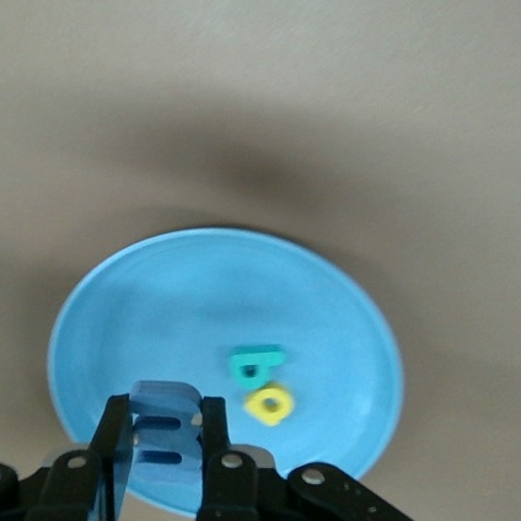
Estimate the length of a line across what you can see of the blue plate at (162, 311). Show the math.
Actual size ≈ 18.6 cm
Opposite edges: (58, 318), (401, 375)
Size in the image = √((401 − 58)² + (375 − 318)²) = 348 px
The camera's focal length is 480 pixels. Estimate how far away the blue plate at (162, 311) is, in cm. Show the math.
Depth = focal length × actual size / size in the image = 480 × 18.6 / 348 = 25.7 cm
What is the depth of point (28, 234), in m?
0.28
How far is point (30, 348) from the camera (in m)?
0.30
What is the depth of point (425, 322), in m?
0.27
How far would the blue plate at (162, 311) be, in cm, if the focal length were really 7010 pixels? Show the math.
Depth = focal length × actual size / size in the image = 7010 × 18.6 / 348 = 374.7 cm
